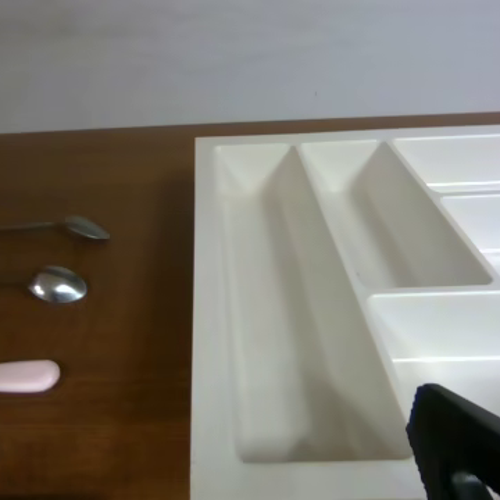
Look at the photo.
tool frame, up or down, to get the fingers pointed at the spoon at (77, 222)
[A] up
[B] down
B
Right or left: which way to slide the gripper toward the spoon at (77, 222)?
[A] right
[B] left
B
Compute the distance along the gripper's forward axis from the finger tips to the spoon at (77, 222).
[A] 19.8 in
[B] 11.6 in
B
